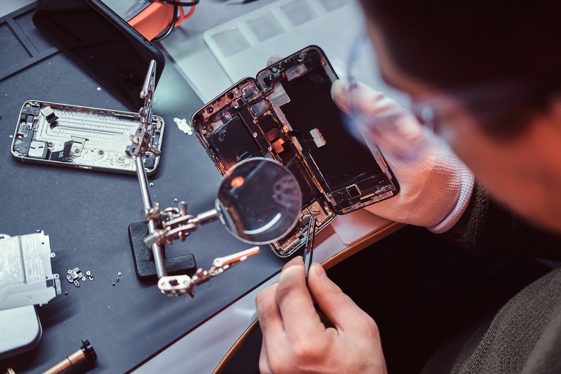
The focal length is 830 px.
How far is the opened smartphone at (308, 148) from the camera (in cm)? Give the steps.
Edge pixels: (244, 78), (327, 224)
Real size parallel to the image plane ≈ 13.9 cm
Size in the image = sqrt((327 - 244)^2 + (224 - 78)^2) = 168 px
Depth = focal length * real size / size in the image = 830 * 13.9 / 168 = 68.7 cm
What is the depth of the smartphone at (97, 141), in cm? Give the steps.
Edge pixels: (15, 129), (160, 146)
Real size parallel to the image plane ≈ 12.7 cm
Size in the image = sqrt((160 - 15)^2 + (146 - 129)^2) = 146 px
Depth = focal length * real size / size in the image = 830 * 12.7 / 146 = 72.2 cm
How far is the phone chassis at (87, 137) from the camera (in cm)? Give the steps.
Edge pixels: (15, 130), (160, 147)
Real size parallel to the image plane ≈ 12.7 cm
Size in the image = sqrt((160 - 15)^2 + (147 - 130)^2) = 146 px
Depth = focal length * real size / size in the image = 830 * 12.7 / 146 = 72.2 cm
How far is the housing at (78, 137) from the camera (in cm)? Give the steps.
Edge pixels: (15, 128), (161, 146)
Real size parallel to the image plane ≈ 12.7 cm
Size in the image = sqrt((161 - 15)^2 + (146 - 128)^2) = 147 px
Depth = focal length * real size / size in the image = 830 * 12.7 / 147 = 71.7 cm
